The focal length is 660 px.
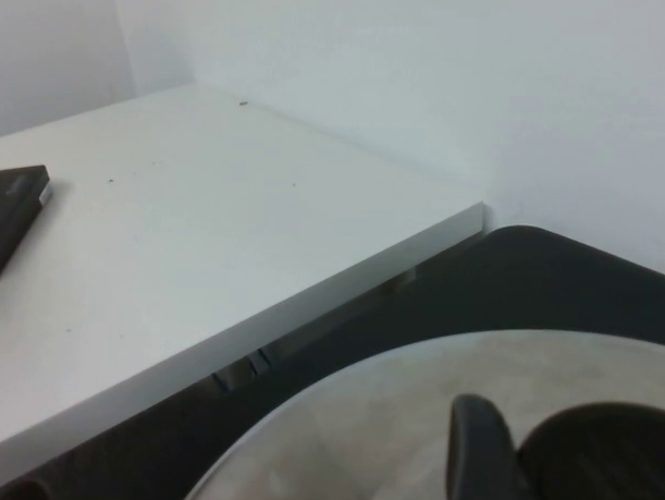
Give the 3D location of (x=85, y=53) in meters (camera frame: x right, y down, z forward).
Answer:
(-0.420, -0.333, 1.141)

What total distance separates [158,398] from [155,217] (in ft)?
0.802

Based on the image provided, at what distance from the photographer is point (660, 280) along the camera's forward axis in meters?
0.499

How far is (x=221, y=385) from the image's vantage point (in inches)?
21.00

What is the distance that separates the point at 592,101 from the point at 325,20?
324 mm

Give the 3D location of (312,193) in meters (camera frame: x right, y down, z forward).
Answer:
(-0.021, -0.060, 0.696)

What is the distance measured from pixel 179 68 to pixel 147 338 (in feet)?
2.205

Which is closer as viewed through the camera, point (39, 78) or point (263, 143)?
point (263, 143)

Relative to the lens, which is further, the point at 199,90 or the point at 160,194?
the point at 199,90

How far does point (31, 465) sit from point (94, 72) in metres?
0.875

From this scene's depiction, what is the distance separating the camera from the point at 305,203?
0.679m

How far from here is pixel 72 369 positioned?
19.10 inches

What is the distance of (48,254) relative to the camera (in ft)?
2.095

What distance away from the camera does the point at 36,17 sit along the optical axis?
1.070 metres

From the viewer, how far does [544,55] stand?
0.525 metres

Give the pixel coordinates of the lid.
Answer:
(344, 426)

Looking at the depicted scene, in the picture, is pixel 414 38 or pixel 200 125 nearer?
pixel 414 38

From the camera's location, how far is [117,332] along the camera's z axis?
51.9cm
